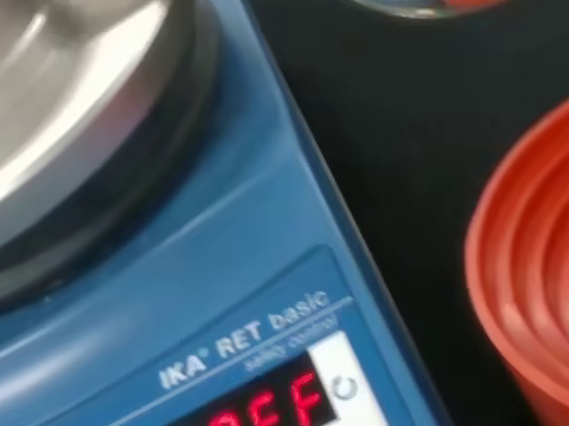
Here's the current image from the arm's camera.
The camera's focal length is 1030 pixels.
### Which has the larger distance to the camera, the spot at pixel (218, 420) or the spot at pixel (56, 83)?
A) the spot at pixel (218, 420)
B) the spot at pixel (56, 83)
B

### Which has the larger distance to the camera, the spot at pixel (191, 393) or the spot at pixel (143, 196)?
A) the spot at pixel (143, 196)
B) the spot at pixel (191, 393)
A

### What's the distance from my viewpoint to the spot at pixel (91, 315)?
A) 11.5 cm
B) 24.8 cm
B

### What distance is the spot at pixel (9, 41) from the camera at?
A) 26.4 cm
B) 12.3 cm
A

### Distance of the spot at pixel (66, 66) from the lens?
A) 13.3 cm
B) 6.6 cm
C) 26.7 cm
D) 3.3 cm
C

